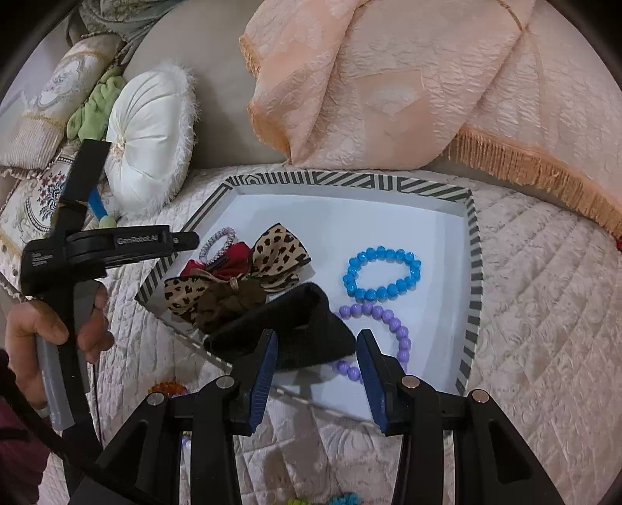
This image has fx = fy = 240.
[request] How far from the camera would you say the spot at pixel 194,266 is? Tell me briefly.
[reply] 256 millimetres, roughly.
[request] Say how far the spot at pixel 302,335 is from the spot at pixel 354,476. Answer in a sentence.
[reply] It's about 110 millimetres.
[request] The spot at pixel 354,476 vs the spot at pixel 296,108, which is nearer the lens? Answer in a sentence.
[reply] The spot at pixel 354,476 is nearer.
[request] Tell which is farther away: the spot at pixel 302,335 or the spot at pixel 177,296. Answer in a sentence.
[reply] The spot at pixel 177,296 is further away.
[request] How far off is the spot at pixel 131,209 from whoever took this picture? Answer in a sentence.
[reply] The spot at pixel 131,209 sits about 434 millimetres away.
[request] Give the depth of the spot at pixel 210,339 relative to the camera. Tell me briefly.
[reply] Close to 162 millimetres.
